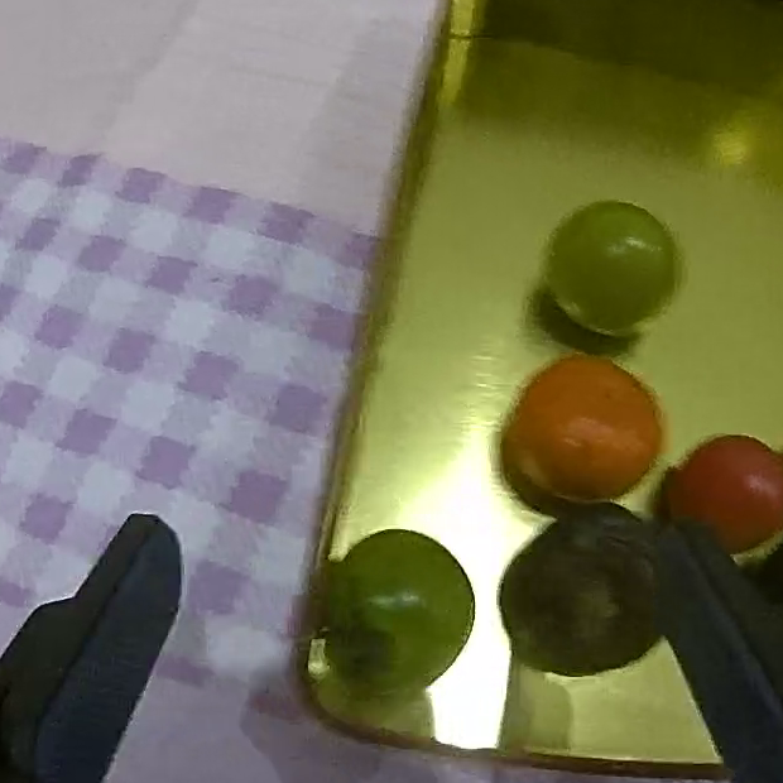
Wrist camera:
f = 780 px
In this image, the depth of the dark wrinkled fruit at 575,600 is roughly 163 millimeters.
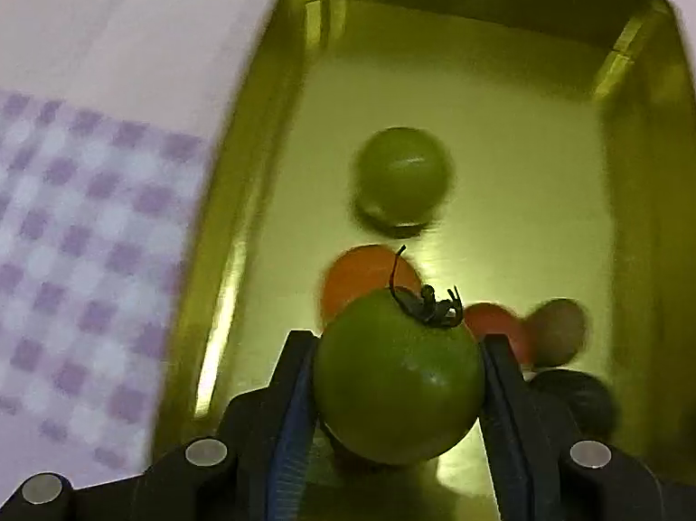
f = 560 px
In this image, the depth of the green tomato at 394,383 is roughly 99 millimeters.
